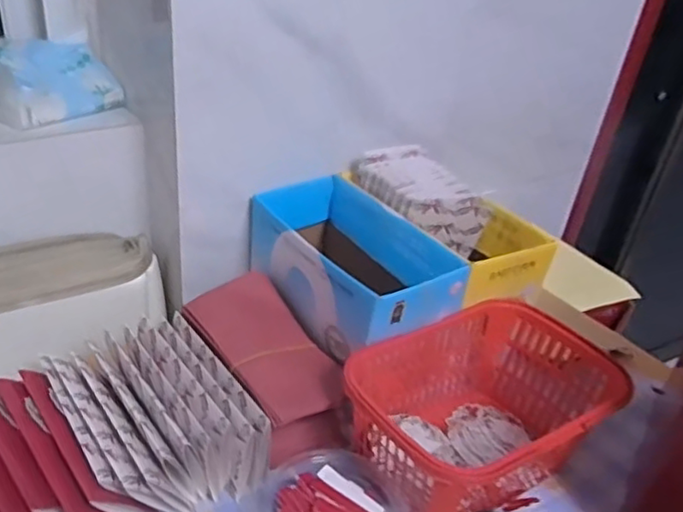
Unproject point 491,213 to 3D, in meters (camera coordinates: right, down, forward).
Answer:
(0.154, -0.045, 0.721)

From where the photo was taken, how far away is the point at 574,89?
1118 mm

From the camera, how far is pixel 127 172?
706 mm

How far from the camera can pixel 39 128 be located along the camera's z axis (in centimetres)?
63.3

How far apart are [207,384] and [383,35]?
1.355 ft

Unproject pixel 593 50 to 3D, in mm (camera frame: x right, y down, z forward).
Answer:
(380, -319, 1085)

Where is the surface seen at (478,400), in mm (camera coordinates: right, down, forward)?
(135, 150, 682)

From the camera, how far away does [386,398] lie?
24.25 inches

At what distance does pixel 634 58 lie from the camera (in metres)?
1.172

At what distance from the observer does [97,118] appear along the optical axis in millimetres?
670

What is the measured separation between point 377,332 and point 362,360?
0.029 metres

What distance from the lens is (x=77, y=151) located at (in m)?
0.666

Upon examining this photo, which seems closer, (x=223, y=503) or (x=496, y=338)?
(x=223, y=503)

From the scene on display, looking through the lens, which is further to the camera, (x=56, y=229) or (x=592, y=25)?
(x=592, y=25)

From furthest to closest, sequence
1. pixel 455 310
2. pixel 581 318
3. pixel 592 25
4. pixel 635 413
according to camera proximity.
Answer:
pixel 592 25
pixel 581 318
pixel 635 413
pixel 455 310

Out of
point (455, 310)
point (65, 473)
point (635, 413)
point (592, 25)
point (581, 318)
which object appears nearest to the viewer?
point (65, 473)

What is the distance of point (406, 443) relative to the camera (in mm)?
476

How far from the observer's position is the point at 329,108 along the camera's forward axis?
0.710 metres

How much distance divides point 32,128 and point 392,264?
0.408 metres

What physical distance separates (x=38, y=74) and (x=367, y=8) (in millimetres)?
348

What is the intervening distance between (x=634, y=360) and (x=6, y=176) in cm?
72.2

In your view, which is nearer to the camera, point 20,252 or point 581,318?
point 20,252

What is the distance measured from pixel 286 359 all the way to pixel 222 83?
0.280 m
